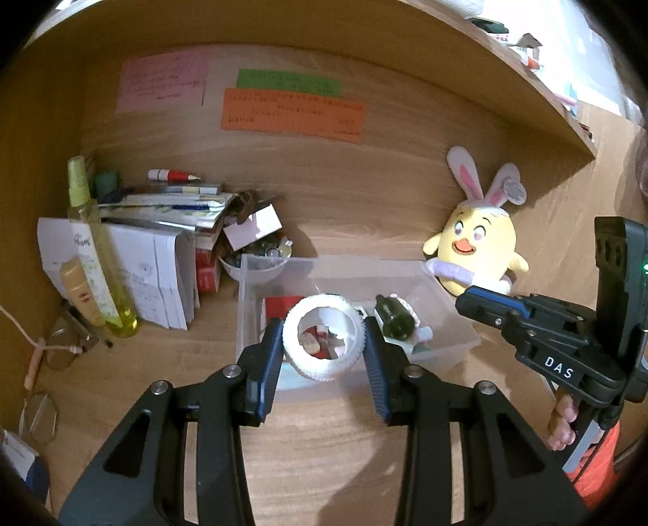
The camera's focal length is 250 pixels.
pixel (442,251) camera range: 420 mm
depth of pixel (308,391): 204 mm
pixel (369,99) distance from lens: 306 mm
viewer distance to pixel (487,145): 374 mm
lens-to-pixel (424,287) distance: 341 mm
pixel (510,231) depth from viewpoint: 333 mm
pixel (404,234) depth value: 460 mm
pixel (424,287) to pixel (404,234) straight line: 150 mm
